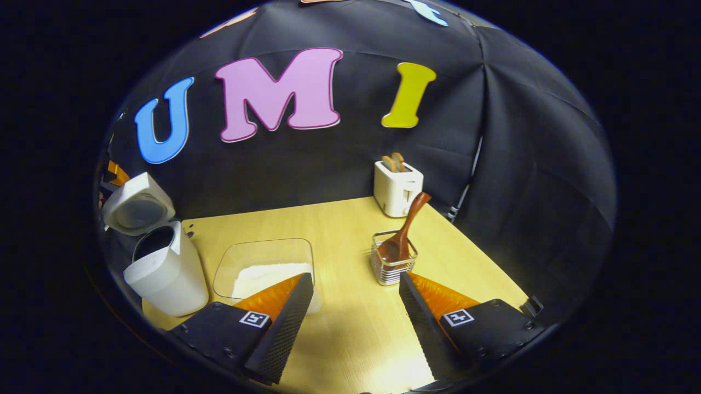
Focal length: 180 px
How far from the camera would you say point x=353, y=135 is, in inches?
21.4 inches.

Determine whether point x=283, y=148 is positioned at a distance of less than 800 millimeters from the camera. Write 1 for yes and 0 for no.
1

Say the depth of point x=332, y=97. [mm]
It's about 419 millimeters away.

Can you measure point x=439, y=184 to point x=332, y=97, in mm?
Around 603 millimeters.

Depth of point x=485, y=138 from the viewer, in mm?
Maybe 515 millimeters.

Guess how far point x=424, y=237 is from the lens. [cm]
49.8 centimeters or so.

